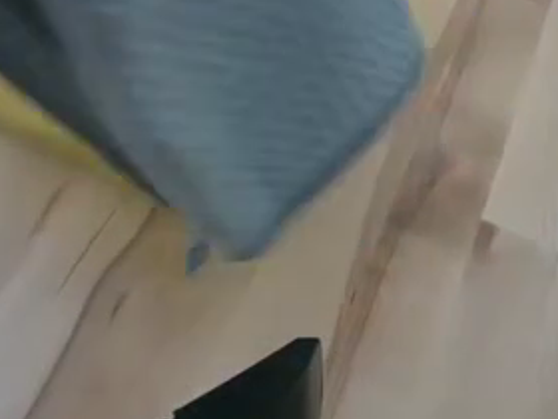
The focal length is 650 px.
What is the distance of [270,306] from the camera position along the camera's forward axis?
0.925 ft

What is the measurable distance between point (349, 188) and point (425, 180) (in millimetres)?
39

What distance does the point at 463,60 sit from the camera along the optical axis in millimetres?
360

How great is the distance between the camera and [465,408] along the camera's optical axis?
25.9cm

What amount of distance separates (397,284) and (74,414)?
0.140 meters

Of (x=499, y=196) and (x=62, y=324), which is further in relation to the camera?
(x=499, y=196)

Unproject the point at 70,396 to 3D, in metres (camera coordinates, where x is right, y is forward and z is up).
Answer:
(-0.078, 0.262, -0.072)

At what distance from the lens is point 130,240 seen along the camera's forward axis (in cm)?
29.7

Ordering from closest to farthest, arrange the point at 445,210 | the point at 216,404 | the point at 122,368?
the point at 216,404 → the point at 122,368 → the point at 445,210

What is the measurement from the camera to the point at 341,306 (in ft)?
0.927

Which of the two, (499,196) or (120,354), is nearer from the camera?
(120,354)

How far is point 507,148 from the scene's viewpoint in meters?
0.330

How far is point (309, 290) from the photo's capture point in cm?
28.6

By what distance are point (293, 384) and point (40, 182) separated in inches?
9.79

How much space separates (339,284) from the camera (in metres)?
0.288

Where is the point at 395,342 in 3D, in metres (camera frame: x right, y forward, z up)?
(0.051, 0.274, -0.058)

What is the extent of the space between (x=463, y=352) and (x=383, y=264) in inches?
2.12

